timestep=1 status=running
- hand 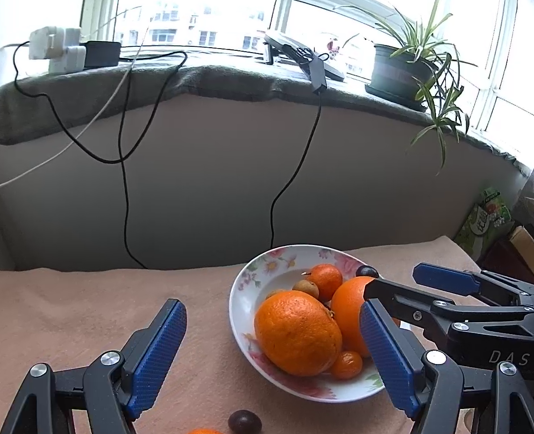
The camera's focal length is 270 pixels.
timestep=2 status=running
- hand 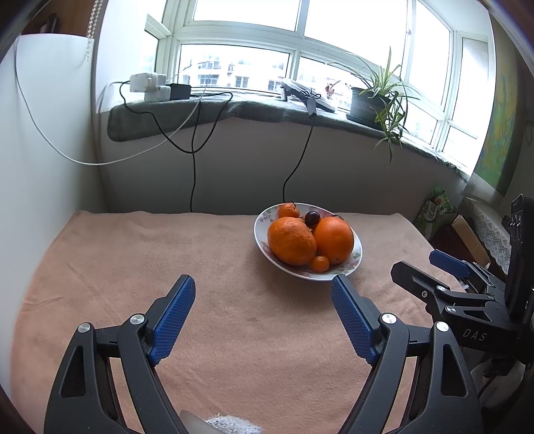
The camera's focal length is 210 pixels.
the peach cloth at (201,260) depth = 28.5 centimetres
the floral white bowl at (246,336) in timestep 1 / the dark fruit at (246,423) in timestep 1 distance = 7.2 centimetres
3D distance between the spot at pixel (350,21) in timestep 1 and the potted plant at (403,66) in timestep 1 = 82.7 centimetres
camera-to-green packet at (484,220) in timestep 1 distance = 65.3 centimetres
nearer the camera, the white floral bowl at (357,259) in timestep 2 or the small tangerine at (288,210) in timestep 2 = the white floral bowl
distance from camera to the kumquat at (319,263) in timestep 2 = 27.0 centimetres
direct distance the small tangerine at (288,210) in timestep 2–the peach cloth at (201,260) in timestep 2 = 16.0 centimetres
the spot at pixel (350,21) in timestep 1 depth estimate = 98.7 centimetres
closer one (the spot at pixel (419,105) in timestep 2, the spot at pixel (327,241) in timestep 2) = the spot at pixel (327,241) in timestep 2
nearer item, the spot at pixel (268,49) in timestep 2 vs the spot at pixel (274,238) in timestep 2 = the spot at pixel (274,238) in timestep 2
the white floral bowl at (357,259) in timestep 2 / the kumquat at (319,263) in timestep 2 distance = 7.1 centimetres
